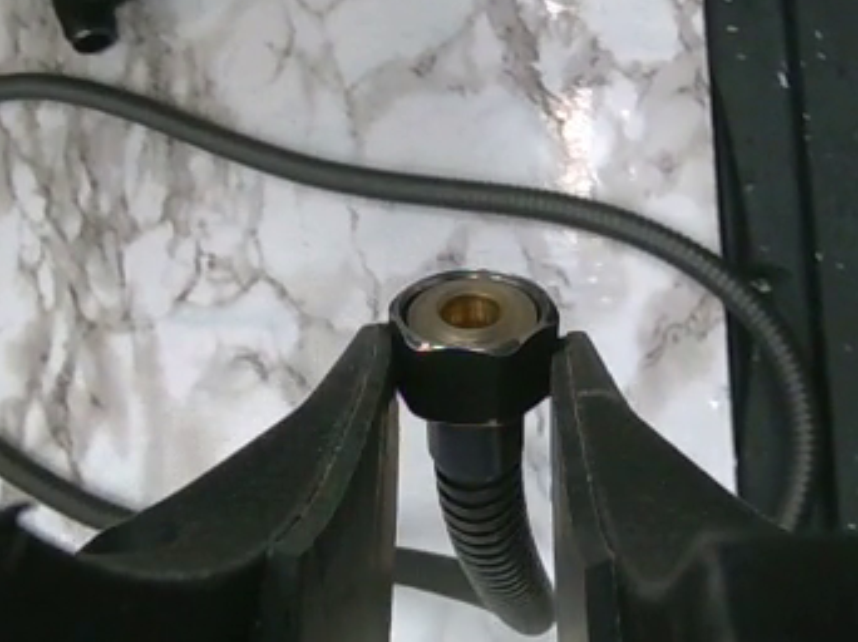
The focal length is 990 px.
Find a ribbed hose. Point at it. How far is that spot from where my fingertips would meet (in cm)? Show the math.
Where the fingertips would meet: at (481, 356), depth ≈ 14.9 cm
Ribbed hose: at (485, 515), depth ≈ 14.9 cm
Forward = object depth - fingertip depth = 14.9 - 14.9 = 0.0 cm
Right of the fingertips ≈ 0.1 cm
Down from the fingertips ≈ 2.4 cm
Total distance = √(forward² + right² + down²) = √(0.0² + 0.1² + 2.4²) = 2.4 cm
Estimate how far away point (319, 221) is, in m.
0.44
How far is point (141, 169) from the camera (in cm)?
46.7
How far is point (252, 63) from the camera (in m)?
0.46
